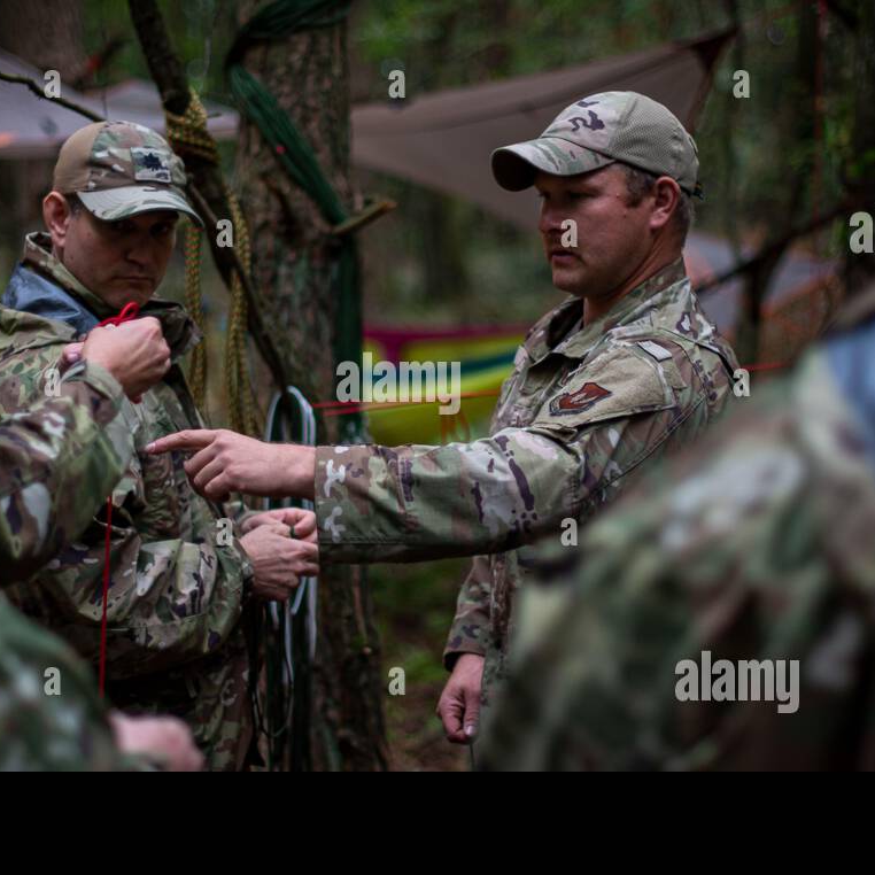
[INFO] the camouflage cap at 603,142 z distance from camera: 2.52 m.
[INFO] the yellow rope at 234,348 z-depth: 2.93 m.
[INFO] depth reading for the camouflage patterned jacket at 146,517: 2.55 m.
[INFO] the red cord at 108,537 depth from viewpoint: 2.38 m.
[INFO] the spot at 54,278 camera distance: 2.57 m.
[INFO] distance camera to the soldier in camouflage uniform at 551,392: 2.55 m.
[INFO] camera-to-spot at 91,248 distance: 2.57 m.
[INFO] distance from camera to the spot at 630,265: 2.54 m.
